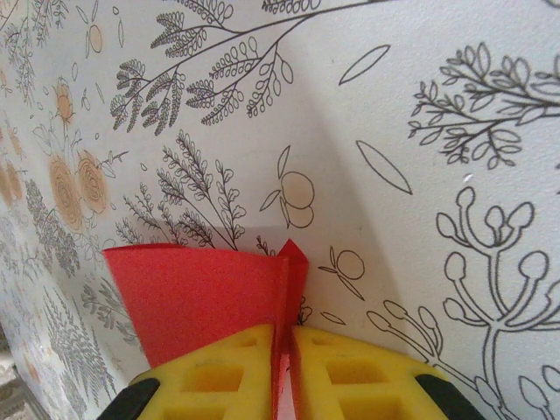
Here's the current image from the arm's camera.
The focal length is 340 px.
Give me the depth of the spot at 253,80. I need it in cm. -> The camera is 7.9 centimetres from the spot at 253,80.
I want to know how far the spot at 339,100 is from the camera. I need it in cm. -> Looks like 6.6 centimetres.
Which one is closer up, the spot at 35,290 or the spot at 48,181? -> Going with the spot at 48,181.
